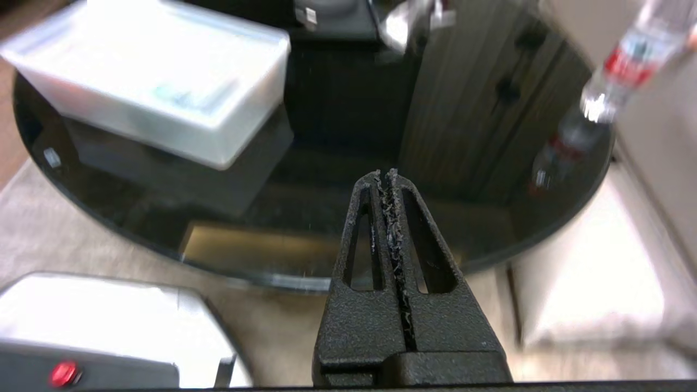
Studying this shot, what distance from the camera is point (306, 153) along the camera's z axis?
466 mm

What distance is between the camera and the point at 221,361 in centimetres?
45.1

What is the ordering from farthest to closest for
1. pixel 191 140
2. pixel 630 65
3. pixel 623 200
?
pixel 623 200
pixel 630 65
pixel 191 140

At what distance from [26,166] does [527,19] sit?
4.041 ft

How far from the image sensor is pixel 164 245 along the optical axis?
368 millimetres

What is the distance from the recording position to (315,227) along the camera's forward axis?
0.401 m

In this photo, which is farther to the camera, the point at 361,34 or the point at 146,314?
the point at 361,34

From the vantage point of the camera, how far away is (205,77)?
0.443 m

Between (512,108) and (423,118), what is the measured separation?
165mm

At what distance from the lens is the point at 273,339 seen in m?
0.689

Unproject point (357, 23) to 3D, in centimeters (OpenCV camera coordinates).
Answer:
(1.5, -34.7, 69.0)

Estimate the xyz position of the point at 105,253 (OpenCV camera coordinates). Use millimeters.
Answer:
(-522, 116, 747)

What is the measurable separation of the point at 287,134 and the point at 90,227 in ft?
1.981

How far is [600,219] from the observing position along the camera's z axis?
75.5 cm

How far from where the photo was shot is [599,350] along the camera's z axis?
71.8 cm

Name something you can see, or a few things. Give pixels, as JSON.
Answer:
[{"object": "translucent lidded plastic box", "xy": [158, 82]}]

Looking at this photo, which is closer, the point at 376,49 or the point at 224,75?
the point at 224,75

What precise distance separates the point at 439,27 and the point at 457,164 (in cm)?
37.9
